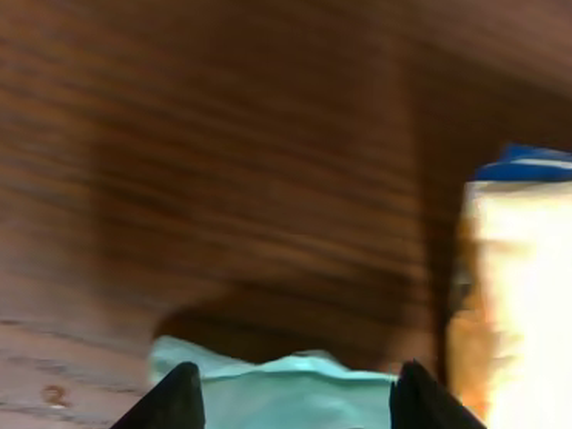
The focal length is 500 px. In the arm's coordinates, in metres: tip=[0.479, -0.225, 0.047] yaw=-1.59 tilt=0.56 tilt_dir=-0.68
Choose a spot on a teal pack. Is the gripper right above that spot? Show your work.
Teal pack: at (295, 409)
Spot straight below the gripper: (226, 328)
Error right in the picture ≈ 0.011 m
Error up in the picture ≈ -0.015 m
Picture right, in the arm's axes = (cos(yaw), sin(yaw)) = (cos(-1.59), sin(-1.59)) = (-0.019, -1.000)
Picture up, in the arm's axes = (-sin(yaw), cos(yaw)) = (1.000, -0.019)
Move = error right × picture right + error up × picture up = 0.011 × (-0.019, -1.000) + (-0.015) × (1.000, -0.019) = (-0.015, -0.011) m
Target = tip + move = (0.479, -0.225) + (-0.015, -0.011) = (0.464, -0.236) m
Distance to move = √((-0.015)² + (-0.011)²) = 0.019 m
Lined up (within 0.02 m)? 0.019 < 0.02, so yes
